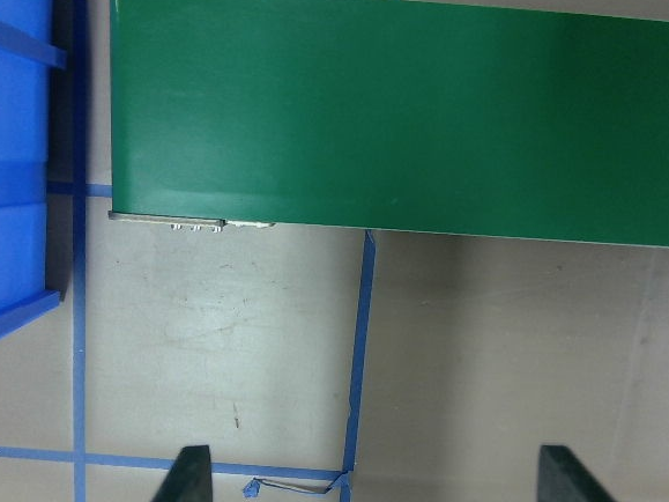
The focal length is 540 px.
Depth comparison of the surface at <566, 153> and the surface at <409, 348>: the farther is the surface at <409, 348>.
The distance between the lens and the surface at <105, 154> is 44 centimeters.
In this image, the depth of the surface at <60, 222> is roughly 45 centimeters.
The surface at <269, 251> sits 46 centimeters from the camera.
In camera coordinates, the surface at <327, 103> has a depth of 37 centimeters.
